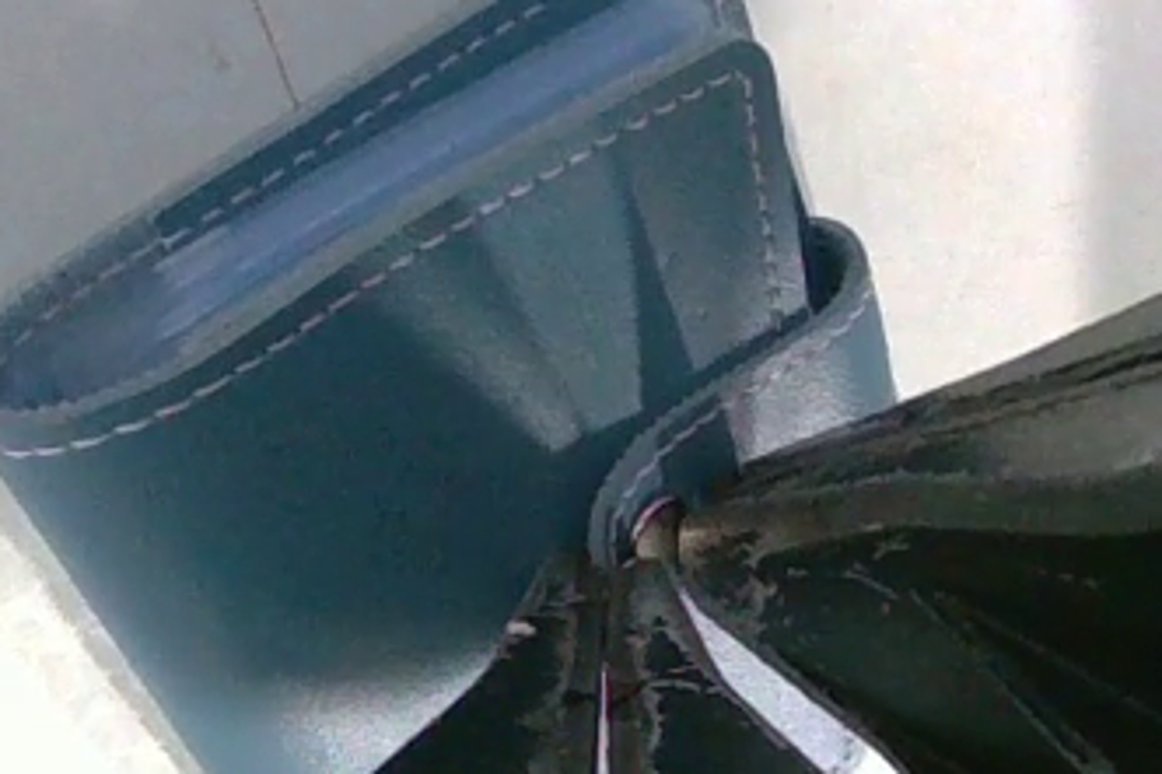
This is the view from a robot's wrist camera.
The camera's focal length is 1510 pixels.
Give me the width of the wallet located at x=358, y=387, please. Tell me briefly.

About 2.0 in, judging by the image.

What's your best estimate of how long the wallet located at x=358, y=387 is? Tell me briefly.

I'd guess 2.8 in.

Let me know the depth of the wallet located at x=358, y=387. Tell me briefly.

Roughly 4.8 in.

